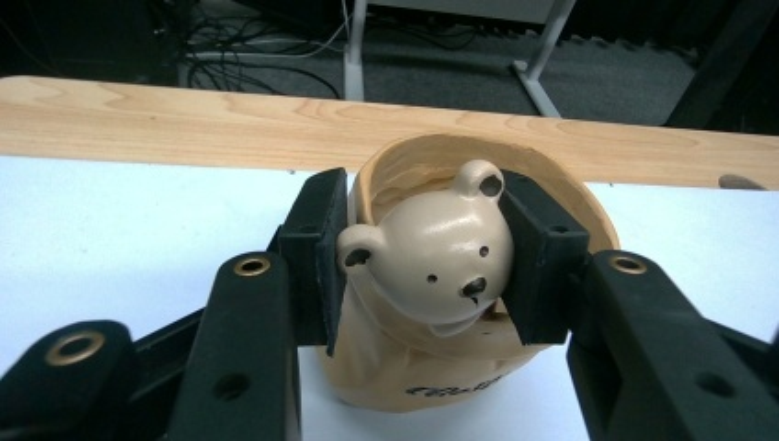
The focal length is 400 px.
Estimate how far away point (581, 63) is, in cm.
190.2
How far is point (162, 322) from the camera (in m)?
0.154
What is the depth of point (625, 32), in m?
2.034
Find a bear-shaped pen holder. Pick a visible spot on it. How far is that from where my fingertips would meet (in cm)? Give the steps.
Where the fingertips would meet: at (406, 203), depth ≈ 10.8 cm
Bear-shaped pen holder: at (429, 346), depth ≈ 9.4 cm
Forward = object depth - fingertip depth = 9.4 - 10.8 = -1.4 cm
Right of the fingertips ≈ 0.5 cm
Down from the fingertips ≈ 3.4 cm
Straight-line distance = √(forward² + right² + down²) = √((-1.4)² + 0.5² + 3.4²) = 3.7 cm
